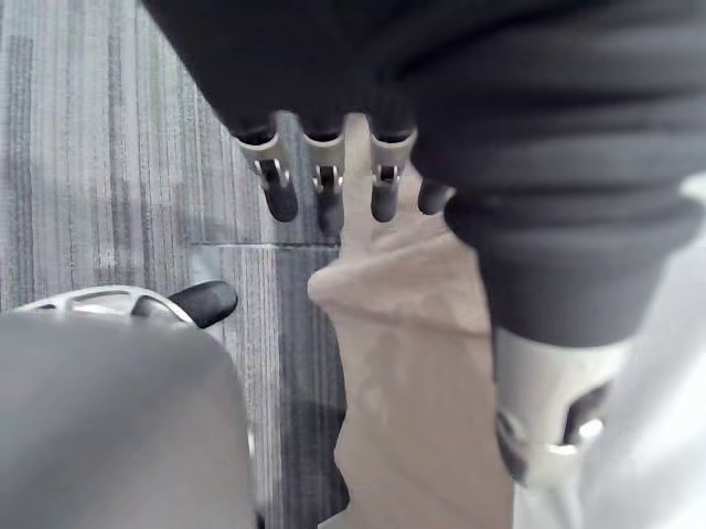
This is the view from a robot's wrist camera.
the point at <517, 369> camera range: 3 inches
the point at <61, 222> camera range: 20 inches
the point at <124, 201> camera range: 21 inches
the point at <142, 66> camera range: 22 inches
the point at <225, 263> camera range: 23 inches
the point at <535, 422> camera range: 3 inches
